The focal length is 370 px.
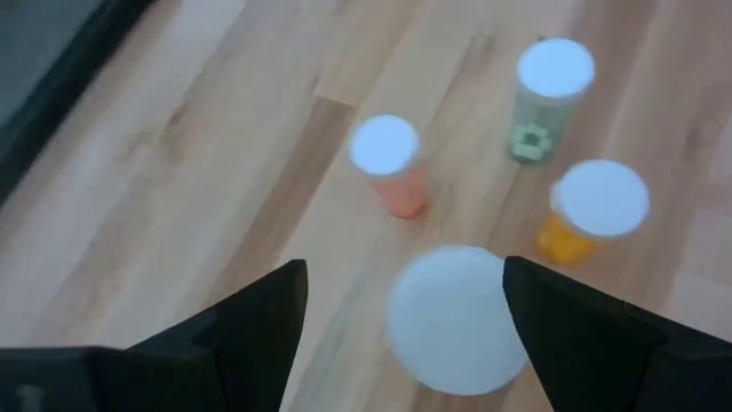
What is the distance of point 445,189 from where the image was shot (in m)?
0.198

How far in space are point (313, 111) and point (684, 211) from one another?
201 millimetres

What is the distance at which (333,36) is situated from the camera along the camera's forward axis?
0.251 m

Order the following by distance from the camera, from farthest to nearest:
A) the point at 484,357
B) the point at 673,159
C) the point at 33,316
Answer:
the point at 33,316, the point at 673,159, the point at 484,357

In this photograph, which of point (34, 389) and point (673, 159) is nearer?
point (34, 389)

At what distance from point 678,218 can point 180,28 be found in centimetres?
35.1

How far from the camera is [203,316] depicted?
0.230ft

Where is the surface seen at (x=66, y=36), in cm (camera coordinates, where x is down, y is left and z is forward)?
(-14.2, 24.6, 29.9)

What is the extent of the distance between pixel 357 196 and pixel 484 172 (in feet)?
0.229

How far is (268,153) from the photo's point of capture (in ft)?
0.764

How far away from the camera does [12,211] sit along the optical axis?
0.270m

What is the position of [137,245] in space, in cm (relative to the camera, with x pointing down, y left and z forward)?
(2.3, 14.7, 23.4)

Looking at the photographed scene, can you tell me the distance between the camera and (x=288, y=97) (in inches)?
9.57

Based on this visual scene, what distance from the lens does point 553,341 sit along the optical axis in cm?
8.1

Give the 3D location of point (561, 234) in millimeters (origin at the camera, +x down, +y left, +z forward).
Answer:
(9, -75, 145)

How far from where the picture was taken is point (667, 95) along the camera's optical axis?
18.5 centimetres

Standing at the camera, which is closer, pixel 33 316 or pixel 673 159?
pixel 673 159

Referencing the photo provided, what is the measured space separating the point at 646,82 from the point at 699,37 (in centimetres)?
3.7

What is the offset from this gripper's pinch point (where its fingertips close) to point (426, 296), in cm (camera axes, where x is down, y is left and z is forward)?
(0.9, -0.8, 0.8)

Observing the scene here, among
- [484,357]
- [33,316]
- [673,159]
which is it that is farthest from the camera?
[33,316]

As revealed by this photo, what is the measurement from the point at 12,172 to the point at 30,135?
0.030 m

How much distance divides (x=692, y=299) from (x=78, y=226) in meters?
0.351

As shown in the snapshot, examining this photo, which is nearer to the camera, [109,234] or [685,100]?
[685,100]

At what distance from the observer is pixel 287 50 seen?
0.257m

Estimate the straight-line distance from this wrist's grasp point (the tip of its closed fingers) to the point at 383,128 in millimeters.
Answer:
63

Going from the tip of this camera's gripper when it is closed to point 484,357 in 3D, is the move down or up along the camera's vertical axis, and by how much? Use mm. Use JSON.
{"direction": "down", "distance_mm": 24}

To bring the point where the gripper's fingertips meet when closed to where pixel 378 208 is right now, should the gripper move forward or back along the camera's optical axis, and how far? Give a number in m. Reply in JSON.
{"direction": "forward", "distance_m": 0.094}
